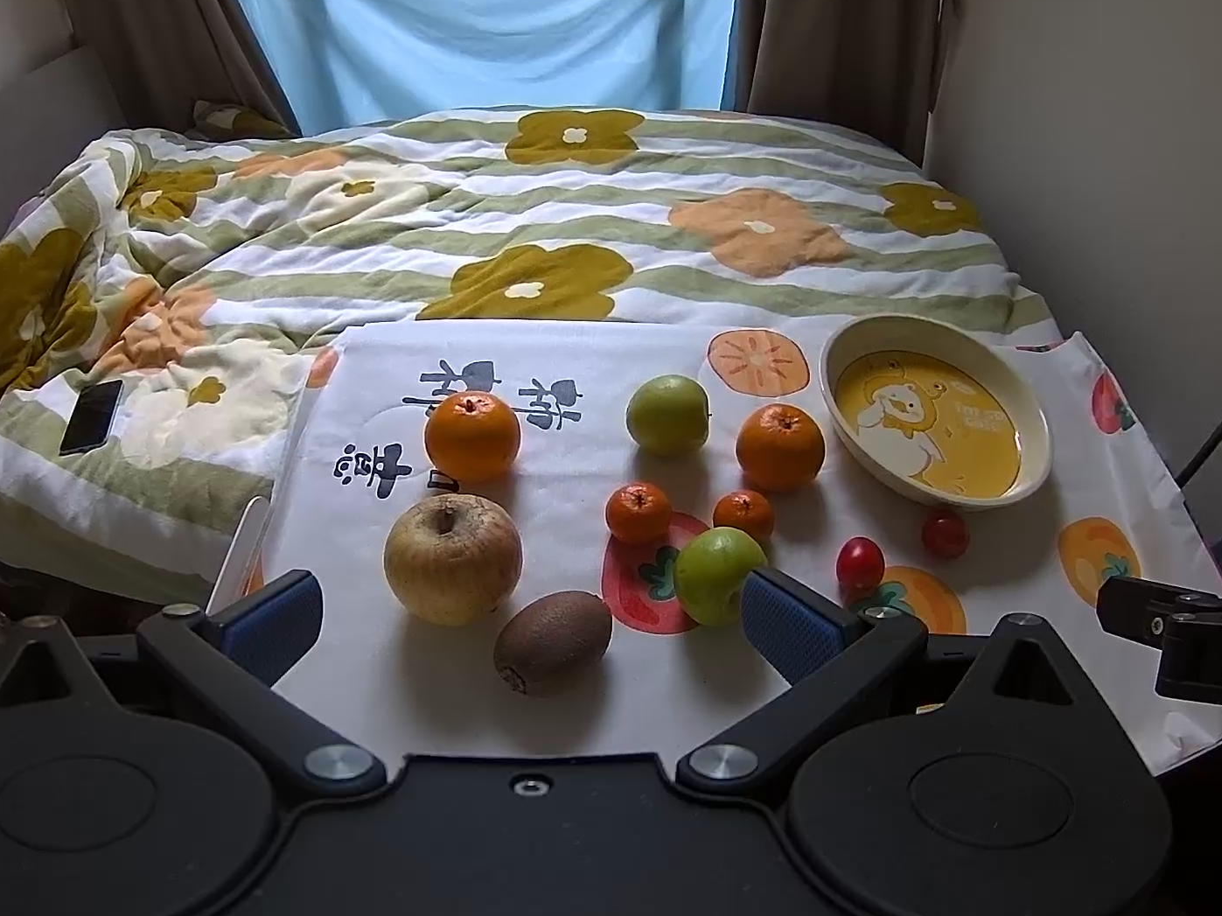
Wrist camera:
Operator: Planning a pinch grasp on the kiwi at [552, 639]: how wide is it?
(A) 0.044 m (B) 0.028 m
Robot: A
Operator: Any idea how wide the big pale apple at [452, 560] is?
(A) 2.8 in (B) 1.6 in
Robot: A
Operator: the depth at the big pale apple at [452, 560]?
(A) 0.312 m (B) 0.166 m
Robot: A
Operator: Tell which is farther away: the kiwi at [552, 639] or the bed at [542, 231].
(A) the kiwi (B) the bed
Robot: B
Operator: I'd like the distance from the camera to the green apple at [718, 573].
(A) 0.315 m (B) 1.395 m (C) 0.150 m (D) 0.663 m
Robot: A
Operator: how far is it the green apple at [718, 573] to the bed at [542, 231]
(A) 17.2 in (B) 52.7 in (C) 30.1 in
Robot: C
